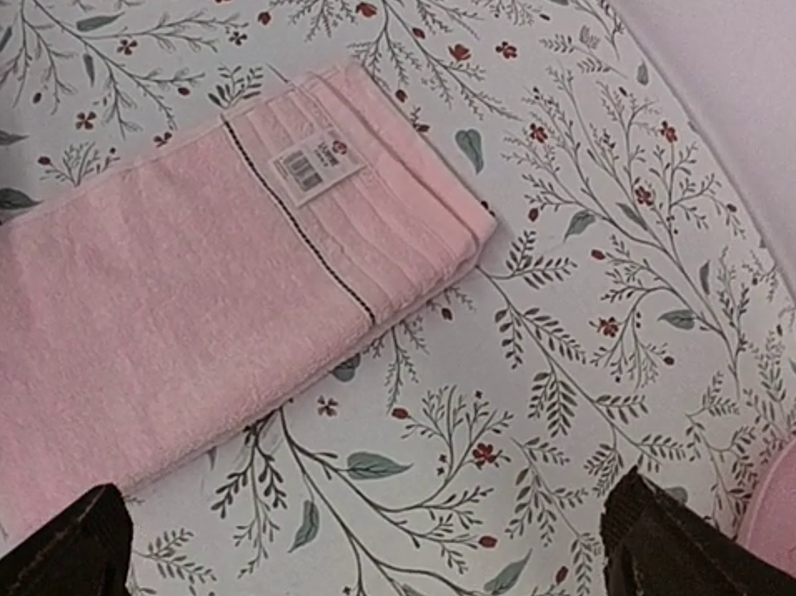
Does a rightward nudge carry the pink towel at (122, 325) away from the centre or toward the centre of the image?
Toward the centre
For the part of the pink towel at (122, 325) to be deleted by the crop, which half of the frame should be trimmed off, left or right?
Left
